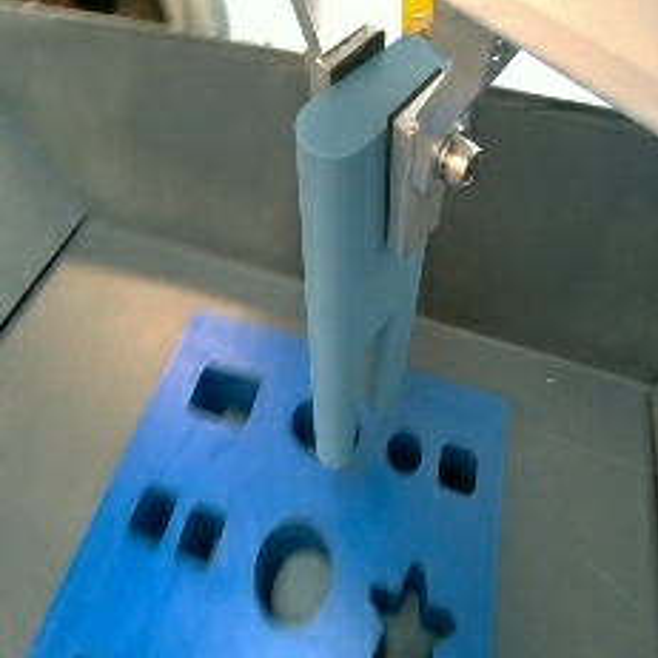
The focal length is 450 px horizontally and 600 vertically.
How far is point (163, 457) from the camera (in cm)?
27.9
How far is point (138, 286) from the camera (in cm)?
41.4
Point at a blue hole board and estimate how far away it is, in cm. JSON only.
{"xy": [146, 591], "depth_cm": 24.2}
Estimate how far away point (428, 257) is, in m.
0.363
